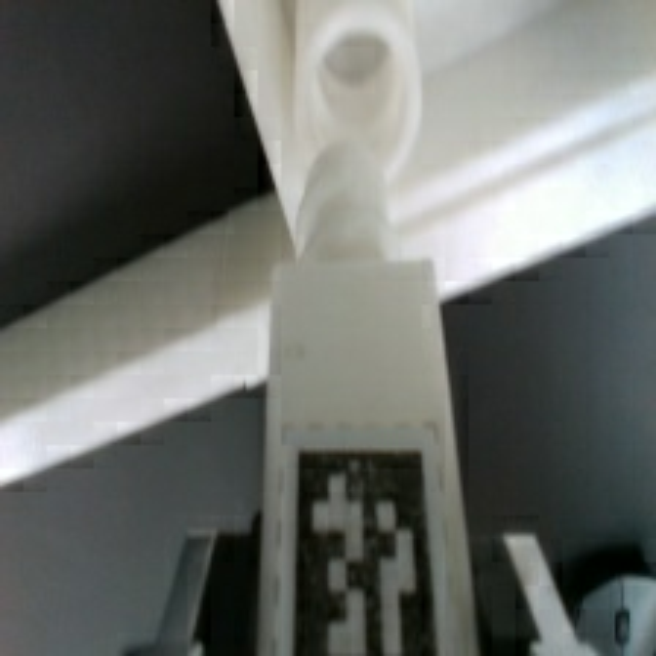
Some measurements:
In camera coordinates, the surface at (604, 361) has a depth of 0.22 m.
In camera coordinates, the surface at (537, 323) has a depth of 0.21 m.
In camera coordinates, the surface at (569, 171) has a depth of 0.13 m.
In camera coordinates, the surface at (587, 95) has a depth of 0.13 m.
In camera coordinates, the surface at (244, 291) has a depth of 0.16 m.
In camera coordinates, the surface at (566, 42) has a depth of 0.13 m.
